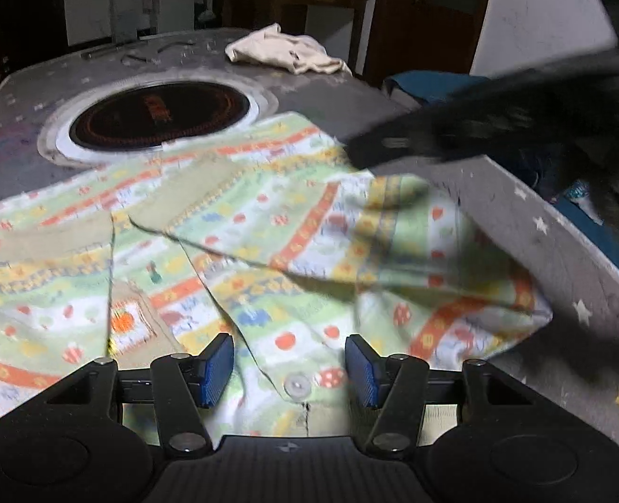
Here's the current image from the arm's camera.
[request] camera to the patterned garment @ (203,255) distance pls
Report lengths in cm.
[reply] 20.6 centimetres
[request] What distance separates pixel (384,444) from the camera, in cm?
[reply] 6.1 centimetres
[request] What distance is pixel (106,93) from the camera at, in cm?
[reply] 42.6 centimetres
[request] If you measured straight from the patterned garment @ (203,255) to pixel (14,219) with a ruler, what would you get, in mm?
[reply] 173 millimetres
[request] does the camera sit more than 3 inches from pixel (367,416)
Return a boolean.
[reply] True
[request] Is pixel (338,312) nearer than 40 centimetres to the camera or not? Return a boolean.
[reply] True
